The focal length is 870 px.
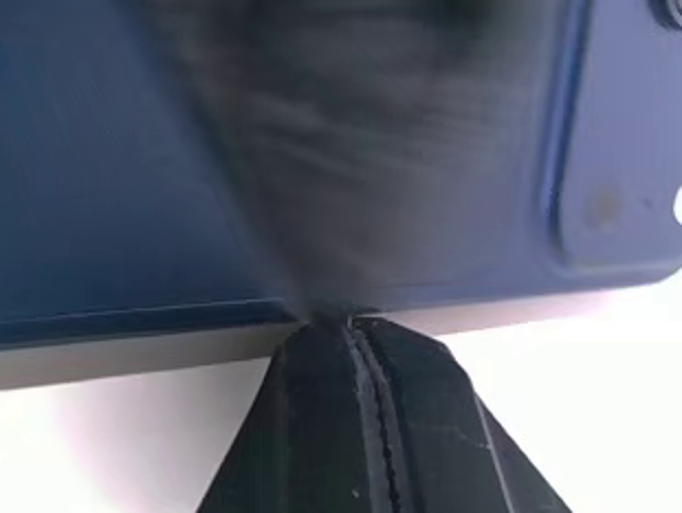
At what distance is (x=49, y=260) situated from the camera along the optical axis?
0.258ft

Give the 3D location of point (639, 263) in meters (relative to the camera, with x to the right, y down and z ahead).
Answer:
(0.044, 0.001, 0.131)

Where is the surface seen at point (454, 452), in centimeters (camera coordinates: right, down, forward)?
(0.9, 1.5, 6.9)

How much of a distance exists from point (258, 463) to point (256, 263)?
26 mm

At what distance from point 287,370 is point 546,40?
5.9 cm

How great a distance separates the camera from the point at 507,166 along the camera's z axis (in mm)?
112

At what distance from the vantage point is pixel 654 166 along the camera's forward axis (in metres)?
0.127

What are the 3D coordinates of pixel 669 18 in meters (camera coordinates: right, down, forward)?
(0.044, -0.032, 0.121)

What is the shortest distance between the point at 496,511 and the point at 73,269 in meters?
0.043

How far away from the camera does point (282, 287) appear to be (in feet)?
0.297

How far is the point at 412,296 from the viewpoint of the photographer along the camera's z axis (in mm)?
104

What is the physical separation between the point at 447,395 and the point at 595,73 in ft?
0.195

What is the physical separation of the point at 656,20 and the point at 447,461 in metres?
0.078

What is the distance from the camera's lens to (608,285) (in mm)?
129

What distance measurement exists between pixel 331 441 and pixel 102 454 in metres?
0.038

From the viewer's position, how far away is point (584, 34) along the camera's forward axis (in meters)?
0.113

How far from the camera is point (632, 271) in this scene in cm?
13.1

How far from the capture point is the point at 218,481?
0.222 feet
